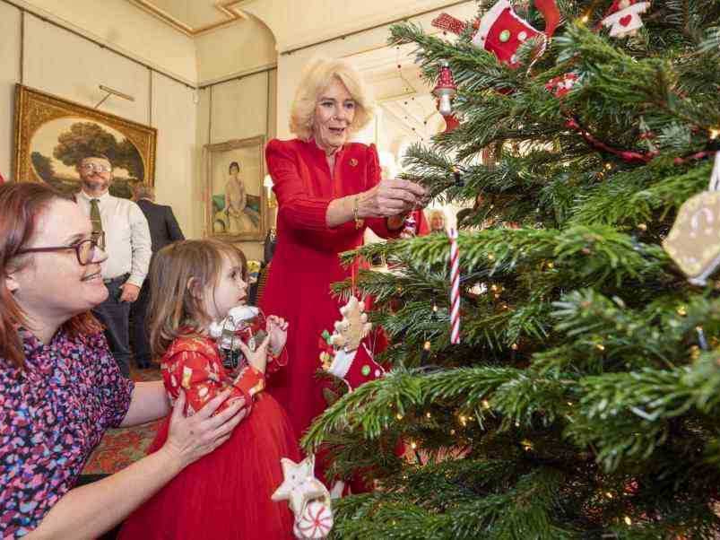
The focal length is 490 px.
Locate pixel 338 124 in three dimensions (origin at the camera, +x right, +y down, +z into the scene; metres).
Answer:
(-0.07, -0.48, 1.62)

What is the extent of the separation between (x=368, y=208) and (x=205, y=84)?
7.13m

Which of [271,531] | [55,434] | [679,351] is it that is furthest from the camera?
[271,531]

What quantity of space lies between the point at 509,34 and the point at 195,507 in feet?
4.02

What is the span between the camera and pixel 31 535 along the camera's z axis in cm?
83

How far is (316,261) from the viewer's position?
1.54m

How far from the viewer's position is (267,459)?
126cm

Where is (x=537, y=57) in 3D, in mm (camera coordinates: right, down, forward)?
(281, -336, 770)

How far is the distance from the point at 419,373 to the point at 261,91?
271 inches

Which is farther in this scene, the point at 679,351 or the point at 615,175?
the point at 615,175

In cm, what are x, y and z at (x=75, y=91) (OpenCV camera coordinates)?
(-339, -213, 595)

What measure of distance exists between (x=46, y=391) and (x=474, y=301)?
828 mm

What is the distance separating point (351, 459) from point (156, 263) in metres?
0.94

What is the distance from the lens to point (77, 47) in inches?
235

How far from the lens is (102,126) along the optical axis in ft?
20.2

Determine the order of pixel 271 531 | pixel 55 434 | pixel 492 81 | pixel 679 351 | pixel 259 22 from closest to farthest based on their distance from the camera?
pixel 679 351
pixel 492 81
pixel 55 434
pixel 271 531
pixel 259 22

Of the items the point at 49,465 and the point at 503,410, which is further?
the point at 49,465

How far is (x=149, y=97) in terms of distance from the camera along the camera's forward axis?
6772 millimetres

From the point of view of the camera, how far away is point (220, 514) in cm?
119

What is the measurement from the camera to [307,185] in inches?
62.0

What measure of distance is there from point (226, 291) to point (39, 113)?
5.42 m

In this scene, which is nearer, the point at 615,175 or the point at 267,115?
the point at 615,175

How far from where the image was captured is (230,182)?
7.09 meters
